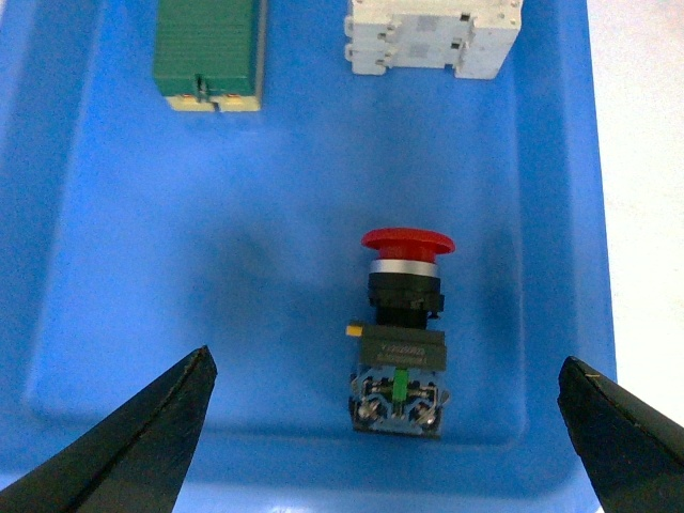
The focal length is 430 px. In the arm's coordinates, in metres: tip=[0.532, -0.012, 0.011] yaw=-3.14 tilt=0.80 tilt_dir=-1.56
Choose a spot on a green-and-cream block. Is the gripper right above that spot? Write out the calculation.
Green-and-cream block: at (208, 53)
Going straight down, the gripper lands at: (363, 362)
Error right in the image ≈ -0.068 m
Error up in the image ≈ 0.129 m
Image right, in the arm's axes = (cos(yaw), sin(yaw)) = (cos(-3.14), sin(-3.14)) = (-1.000, -0.002)
Image up, in the arm's axes = (-sin(yaw), cos(yaw)) = (0.002, -1.000)
Move = error right * image right + error up * image up = -0.068 * (-1.000, -0.002) + 0.129 * (0.002, -1.000) = (0.068, -0.129) m
Goal = tip + move = (0.532, -0.012) + (0.068, -0.129) = (0.600, -0.141) m
Distance to move = sqrt(0.068^2 + (-0.129)^2) = 0.146 m
Lined up (within 0.02 m)? 0.146 >= 0.02, so no
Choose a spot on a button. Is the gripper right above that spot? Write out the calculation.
Button: at (401, 322)
Going straight down, the gripper lands at: (363, 362)
Error right in the image ≈ 0.014 m
Error up in the image ≈ 0.015 m
Image right, in the arm's axes = (cos(yaw), sin(yaw)) = (cos(-3.14), sin(-3.14)) = (-1.000, -0.002)
Image up, in the arm's axes = (-sin(yaw), cos(yaw)) = (0.002, -1.000)
Move = error right * image right + error up * image up = 0.014 * (-1.000, -0.002) + 0.015 * (0.002, -1.000) = (-0.014, -0.015) m
Goal = tip + move = (0.532, -0.012) + (-0.014, -0.015) = (0.518, -0.027) m
Distance to move = sqrt((-0.014)^2 + (-0.015)^2) = 0.021 m
Lined up (within 0.02 m)? 0.021 >= 0.02, so no
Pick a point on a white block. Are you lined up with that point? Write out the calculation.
White block: at (432, 39)
Going straight down, the gripper lands at: (363, 362)
Error right in the image ≈ 0.031 m
Error up in the image ≈ 0.145 m
Image right, in the arm's axes = (cos(yaw), sin(yaw)) = (cos(-3.14), sin(-3.14)) = (-1.000, -0.002)
Image up, in the arm's axes = (-sin(yaw), cos(yaw)) = (0.002, -1.000)
Move = error right * image right + error up * image up = 0.031 * (-1.000, -0.002) + 0.145 * (0.002, -1.000) = (-0.031, -0.145) m
Goal = tip + move = (0.532, -0.012) + (-0.031, -0.145) = (0.501, -0.157) m
Distance to move = sqrt((-0.031)^2 + (-0.145)^2) = 0.148 m
Lined up (within 0.02 m)? 0.148 >= 0.02, so no
